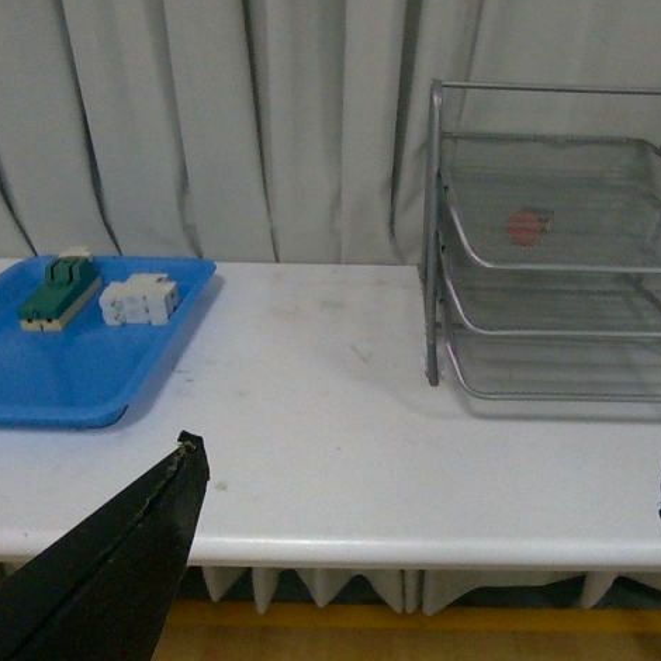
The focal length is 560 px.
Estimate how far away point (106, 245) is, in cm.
76.8
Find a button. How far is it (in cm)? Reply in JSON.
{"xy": [525, 228], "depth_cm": 66.7}
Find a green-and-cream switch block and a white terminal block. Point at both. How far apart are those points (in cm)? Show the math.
Green-and-cream switch block: at (58, 290), depth ≈ 64.0 cm
White terminal block: at (137, 298), depth ≈ 61.8 cm
Offset in the image plane ≈ 10.1 cm
Depth offset = 64.0 - 61.8 = 2.2 cm
Distance = √(offset in the image plane² + depth offset²) = √(10.1² + 2.2²) = 10.3 cm
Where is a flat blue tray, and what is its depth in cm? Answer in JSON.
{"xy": [10, 373], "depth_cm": 56.0}
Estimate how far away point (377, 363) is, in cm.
58.1
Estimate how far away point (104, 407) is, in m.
0.470
